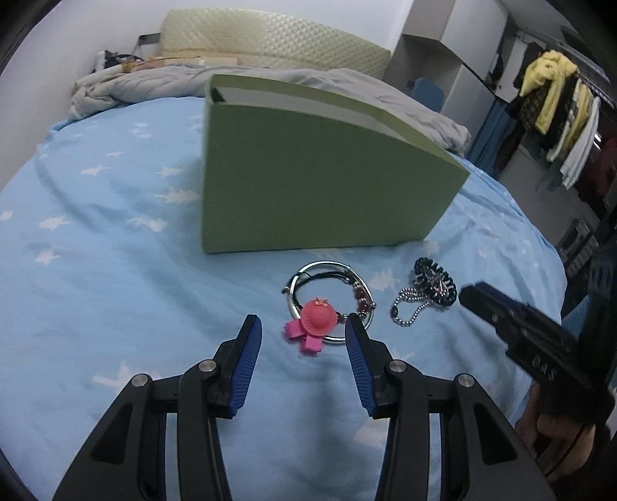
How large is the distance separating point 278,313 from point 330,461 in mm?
101

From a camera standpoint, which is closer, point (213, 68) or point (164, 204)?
point (164, 204)

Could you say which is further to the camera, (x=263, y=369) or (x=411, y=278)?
(x=411, y=278)

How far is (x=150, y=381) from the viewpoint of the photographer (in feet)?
0.209

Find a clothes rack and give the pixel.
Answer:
(559, 100)

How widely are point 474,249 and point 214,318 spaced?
0.360 m

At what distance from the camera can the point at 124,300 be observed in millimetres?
124

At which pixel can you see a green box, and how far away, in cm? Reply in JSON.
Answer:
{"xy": [309, 185], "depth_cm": 15.2}

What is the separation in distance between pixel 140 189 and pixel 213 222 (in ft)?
0.441

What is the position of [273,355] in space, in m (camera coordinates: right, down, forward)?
(-0.018, 0.058, 0.134)

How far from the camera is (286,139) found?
12.2cm

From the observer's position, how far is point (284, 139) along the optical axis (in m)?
0.122

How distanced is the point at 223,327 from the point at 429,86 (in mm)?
2045

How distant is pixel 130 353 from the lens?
0.341 feet

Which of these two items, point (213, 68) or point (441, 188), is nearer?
point (441, 188)

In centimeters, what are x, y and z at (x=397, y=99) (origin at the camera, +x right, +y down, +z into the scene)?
(46.3, -79.0, 91.2)

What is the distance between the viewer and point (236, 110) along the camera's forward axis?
9.9 centimetres

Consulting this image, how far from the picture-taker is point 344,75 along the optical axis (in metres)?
1.020

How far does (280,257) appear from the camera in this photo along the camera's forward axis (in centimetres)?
18.6
